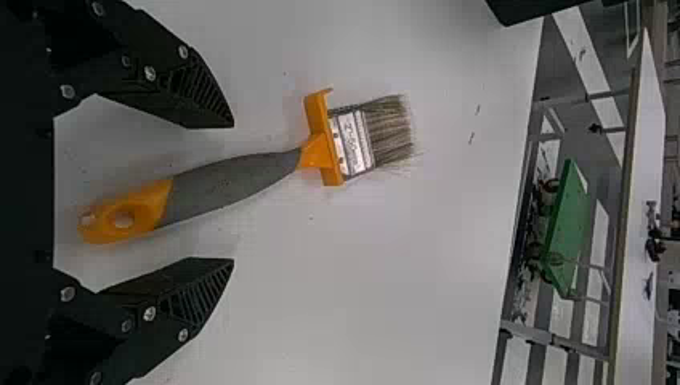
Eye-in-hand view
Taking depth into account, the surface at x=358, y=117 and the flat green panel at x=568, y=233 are 263.7 centimetres apart.
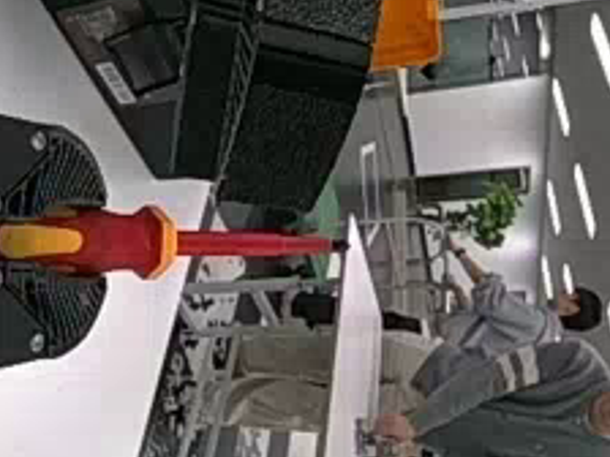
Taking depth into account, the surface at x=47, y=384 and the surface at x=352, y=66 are 43.9 centimetres apart.
